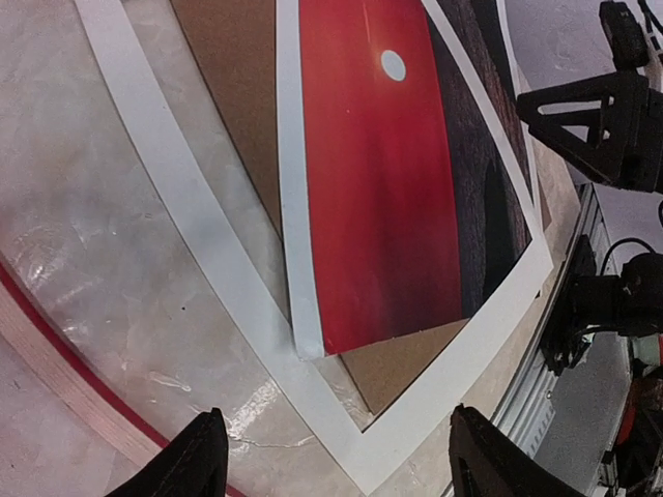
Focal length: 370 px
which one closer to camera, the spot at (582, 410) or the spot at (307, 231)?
The spot at (307, 231)
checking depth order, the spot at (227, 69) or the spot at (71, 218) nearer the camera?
The spot at (71, 218)
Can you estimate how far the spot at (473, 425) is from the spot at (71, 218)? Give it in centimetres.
About 18 cm
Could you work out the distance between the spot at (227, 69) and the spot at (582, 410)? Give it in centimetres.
About 61 cm
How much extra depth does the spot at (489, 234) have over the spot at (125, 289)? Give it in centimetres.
About 15 cm
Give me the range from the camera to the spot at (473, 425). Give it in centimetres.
About 8 cm
